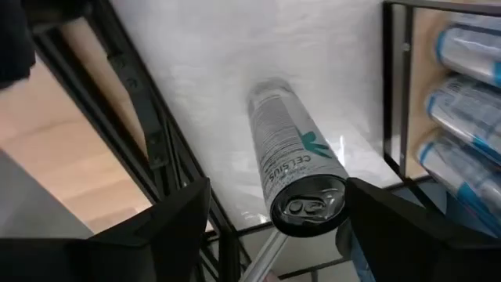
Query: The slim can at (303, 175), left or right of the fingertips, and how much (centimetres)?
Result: right 1.9cm
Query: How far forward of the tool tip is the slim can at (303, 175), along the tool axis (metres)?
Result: around 0.036m
